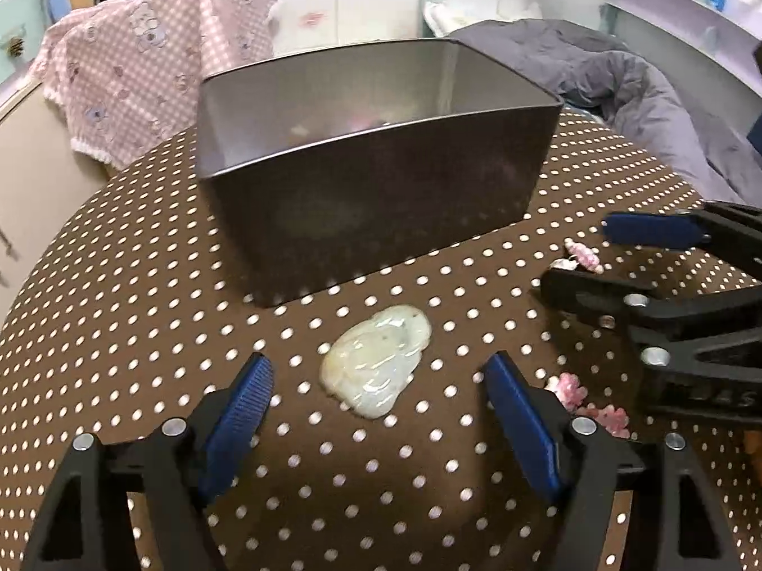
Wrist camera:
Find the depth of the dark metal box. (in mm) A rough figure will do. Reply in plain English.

Roughly 108 mm from the viewpoint.

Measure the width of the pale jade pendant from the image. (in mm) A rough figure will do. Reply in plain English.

About 29 mm, judging by the image.

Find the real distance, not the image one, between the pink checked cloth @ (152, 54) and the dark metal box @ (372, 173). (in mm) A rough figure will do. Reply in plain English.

It's about 854 mm.

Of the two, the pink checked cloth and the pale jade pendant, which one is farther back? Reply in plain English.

It would be the pink checked cloth.

